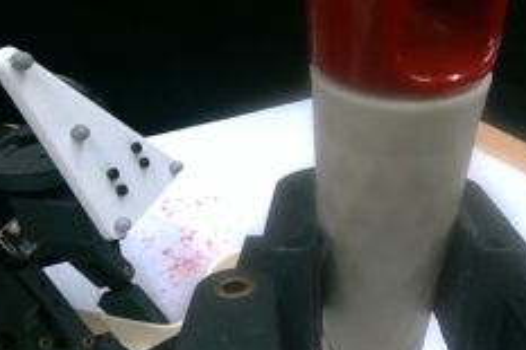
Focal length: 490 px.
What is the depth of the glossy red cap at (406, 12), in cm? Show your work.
Real size ≈ 2.5 cm
Opposite edges: (310, 12), (506, 12)
Size in the image = 506 − 310 = 196 px
Depth = focal length × real size ÷ size in the image = 490 × 2.5 ÷ 196 = 6.2 cm
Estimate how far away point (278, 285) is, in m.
0.077
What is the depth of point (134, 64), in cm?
101.2
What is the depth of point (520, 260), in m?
0.075
